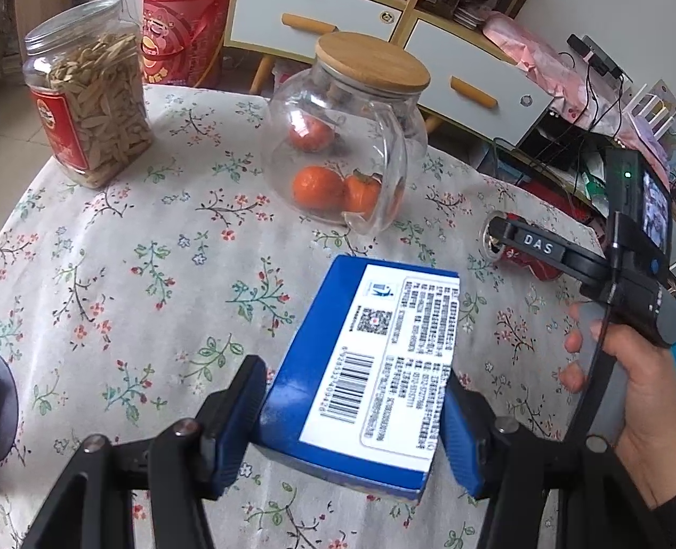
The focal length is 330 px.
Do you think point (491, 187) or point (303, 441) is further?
point (491, 187)

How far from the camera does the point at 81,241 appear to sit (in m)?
0.195

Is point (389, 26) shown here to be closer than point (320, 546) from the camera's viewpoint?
No

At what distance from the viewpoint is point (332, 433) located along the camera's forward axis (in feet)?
0.293

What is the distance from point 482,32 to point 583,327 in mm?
741

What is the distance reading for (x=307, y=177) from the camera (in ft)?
0.749

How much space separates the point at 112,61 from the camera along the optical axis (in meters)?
0.159

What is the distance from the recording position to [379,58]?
0.186 m

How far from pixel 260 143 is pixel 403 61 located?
15.4 centimetres

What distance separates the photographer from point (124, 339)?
0.174 m

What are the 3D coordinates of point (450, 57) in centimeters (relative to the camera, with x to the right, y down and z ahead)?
(24.0, -46.9, 56.5)

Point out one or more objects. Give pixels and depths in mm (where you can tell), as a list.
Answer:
- round table (90,276): 184 mm
- glass jar (346,148)
- blue carton (372,361): 106 mm

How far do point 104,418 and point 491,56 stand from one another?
0.827 meters

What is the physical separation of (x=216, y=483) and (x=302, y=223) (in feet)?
0.700

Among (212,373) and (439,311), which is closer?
(439,311)

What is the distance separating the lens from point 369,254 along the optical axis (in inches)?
10.17

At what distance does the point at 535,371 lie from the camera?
25.8 centimetres

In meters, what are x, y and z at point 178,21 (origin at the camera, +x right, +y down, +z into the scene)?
(-0.397, -0.627, 0.556)
